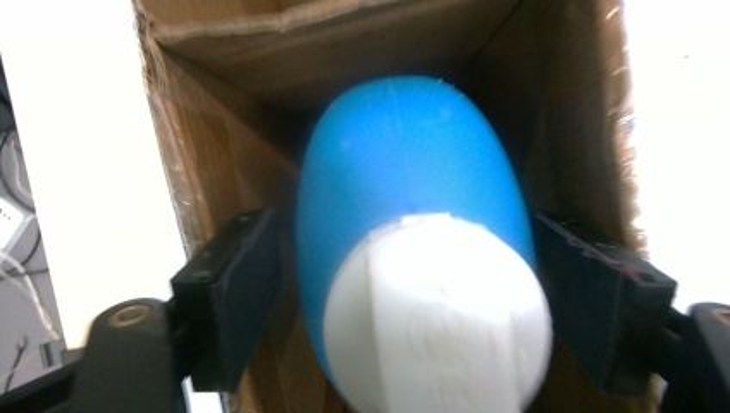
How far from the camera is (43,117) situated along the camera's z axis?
27.2 centimetres

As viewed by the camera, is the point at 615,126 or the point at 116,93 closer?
the point at 615,126

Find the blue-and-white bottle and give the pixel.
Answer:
[414,250]

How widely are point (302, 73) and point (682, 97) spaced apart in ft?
0.800

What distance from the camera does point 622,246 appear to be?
0.072 m

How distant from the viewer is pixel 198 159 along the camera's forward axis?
90mm

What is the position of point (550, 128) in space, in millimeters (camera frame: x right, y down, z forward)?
(52, -22, 104)

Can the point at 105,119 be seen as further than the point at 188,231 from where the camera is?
Yes

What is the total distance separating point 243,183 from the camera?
0.114 metres

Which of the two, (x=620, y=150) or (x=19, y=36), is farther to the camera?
(x=19, y=36)

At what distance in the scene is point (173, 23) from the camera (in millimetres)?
89

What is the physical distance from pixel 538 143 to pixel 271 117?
0.099 metres

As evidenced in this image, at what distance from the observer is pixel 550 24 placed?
0.094m

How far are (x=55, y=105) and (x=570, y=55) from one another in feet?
1.085

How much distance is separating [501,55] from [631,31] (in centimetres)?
16.8

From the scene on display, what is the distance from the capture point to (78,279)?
0.923ft

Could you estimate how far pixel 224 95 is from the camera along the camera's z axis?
0.363 ft

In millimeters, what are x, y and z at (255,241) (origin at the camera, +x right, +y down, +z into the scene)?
(-23, 7, 78)
